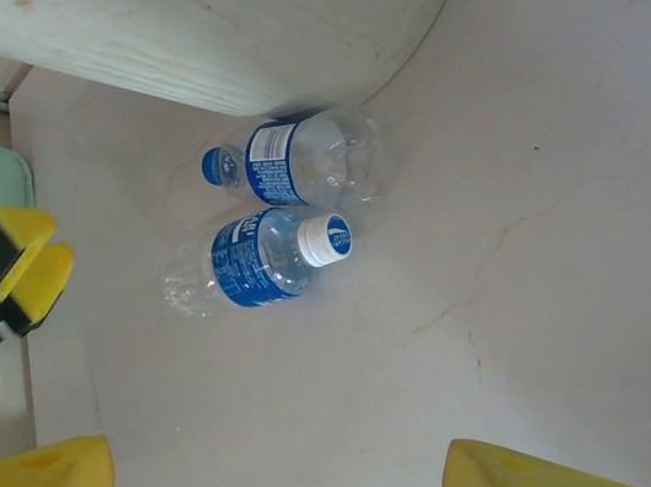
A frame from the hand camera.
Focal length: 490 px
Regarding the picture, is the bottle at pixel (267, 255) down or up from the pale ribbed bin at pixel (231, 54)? down
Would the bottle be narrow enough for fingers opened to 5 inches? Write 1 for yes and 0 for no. 1
